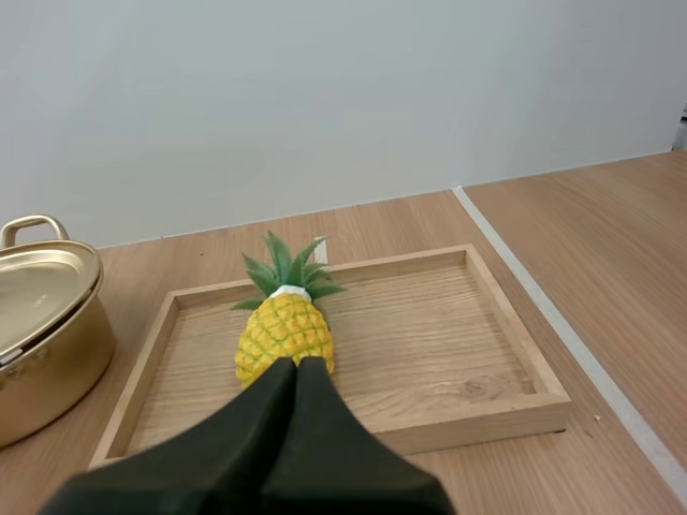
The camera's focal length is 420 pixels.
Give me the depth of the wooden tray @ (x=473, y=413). 21.6 centimetres
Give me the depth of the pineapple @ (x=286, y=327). 23.2 centimetres
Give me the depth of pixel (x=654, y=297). 29.5 centimetres
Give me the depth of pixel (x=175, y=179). 44.8 centimetres
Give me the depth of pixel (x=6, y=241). 35.4 centimetres
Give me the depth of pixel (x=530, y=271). 33.8 centimetres
